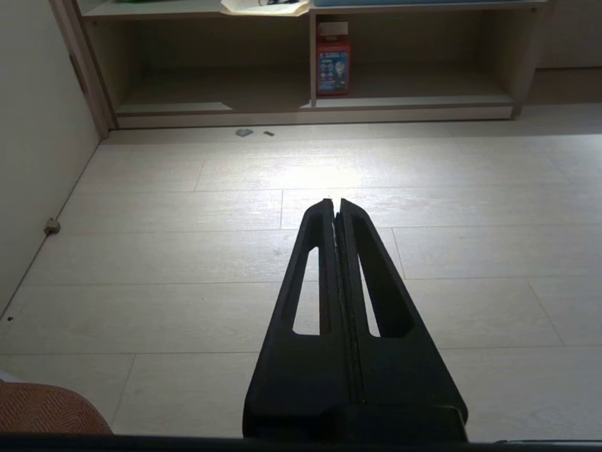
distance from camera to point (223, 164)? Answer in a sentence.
Point (223, 164) sits about 4.7ft away.
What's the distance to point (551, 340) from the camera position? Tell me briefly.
About 2.8ft.
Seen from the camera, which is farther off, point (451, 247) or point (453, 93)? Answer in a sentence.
It would be point (453, 93).
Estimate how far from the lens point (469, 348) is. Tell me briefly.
Close to 2.8ft.
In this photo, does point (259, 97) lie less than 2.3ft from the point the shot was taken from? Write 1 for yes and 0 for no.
0
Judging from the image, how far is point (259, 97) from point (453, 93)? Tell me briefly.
Approximately 2.6ft.
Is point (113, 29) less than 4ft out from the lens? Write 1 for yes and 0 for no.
0
